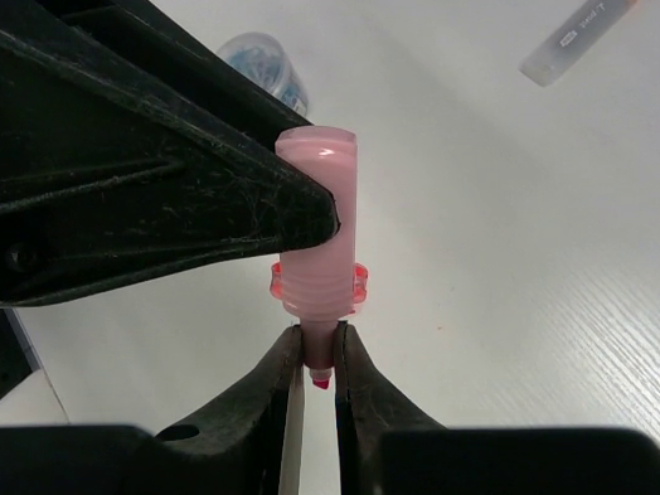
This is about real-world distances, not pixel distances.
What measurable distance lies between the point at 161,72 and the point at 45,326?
0.360m

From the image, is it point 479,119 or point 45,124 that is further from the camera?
point 479,119

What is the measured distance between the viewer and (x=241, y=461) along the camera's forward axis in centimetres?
4.2

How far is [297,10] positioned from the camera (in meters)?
0.412

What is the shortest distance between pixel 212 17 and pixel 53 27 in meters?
0.382

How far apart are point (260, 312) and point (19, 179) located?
0.839ft

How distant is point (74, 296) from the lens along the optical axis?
0.114 meters

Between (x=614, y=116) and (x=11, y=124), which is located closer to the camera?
(x=11, y=124)

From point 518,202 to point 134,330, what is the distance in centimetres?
29.0

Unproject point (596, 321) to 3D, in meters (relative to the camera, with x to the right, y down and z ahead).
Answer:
(0.158, 0.044, 0.288)

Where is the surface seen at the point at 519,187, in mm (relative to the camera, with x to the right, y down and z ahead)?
(123, -39, 323)

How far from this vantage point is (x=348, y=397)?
0.090 m

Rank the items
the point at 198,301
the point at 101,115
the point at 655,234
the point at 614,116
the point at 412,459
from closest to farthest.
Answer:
1. the point at 412,459
2. the point at 101,115
3. the point at 655,234
4. the point at 614,116
5. the point at 198,301

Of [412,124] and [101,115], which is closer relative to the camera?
[101,115]

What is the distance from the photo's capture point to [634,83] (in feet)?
1.050

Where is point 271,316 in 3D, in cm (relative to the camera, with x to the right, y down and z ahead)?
(-4.1, 4.9, 34.7)

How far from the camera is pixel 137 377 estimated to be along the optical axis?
0.364m

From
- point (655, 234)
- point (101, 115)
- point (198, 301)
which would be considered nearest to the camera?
point (101, 115)

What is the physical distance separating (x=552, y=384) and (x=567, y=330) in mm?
33

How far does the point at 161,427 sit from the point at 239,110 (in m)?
0.298

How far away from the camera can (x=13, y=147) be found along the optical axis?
9.8 centimetres

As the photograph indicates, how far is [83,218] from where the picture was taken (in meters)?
0.108

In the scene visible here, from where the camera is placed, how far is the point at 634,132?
1.023 feet
